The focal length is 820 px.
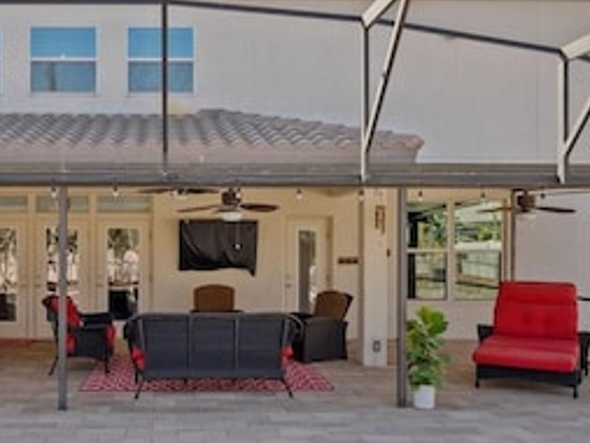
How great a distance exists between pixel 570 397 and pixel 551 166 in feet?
8.83

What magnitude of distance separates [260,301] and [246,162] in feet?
17.7

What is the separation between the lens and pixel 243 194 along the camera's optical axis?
13184 mm

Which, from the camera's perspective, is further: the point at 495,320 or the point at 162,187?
the point at 495,320

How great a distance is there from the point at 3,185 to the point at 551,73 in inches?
396

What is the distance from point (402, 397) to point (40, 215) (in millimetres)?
6955

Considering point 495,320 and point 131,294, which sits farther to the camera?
point 131,294

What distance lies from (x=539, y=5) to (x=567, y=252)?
433cm

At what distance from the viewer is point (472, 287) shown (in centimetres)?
1522

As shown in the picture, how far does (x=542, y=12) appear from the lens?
48.6ft

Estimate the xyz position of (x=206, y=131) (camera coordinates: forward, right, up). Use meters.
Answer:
(11.25, -1.25, 1.25)

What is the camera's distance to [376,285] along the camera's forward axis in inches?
458

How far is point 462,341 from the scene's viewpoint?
48.2 feet

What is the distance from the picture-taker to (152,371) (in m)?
9.10

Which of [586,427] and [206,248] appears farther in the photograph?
[206,248]

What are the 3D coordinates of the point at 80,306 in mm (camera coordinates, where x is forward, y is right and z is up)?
(13446, -3596, -1422)

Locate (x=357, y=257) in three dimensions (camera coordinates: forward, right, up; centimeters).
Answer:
(1265, 90, -53)

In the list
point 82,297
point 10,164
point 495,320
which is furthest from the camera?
point 82,297

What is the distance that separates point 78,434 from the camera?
743 centimetres

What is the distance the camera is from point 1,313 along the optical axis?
13.2 metres

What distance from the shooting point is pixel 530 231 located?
1496 cm

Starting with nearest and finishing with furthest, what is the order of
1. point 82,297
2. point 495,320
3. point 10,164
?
point 10,164 < point 495,320 < point 82,297

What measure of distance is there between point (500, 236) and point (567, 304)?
4377mm
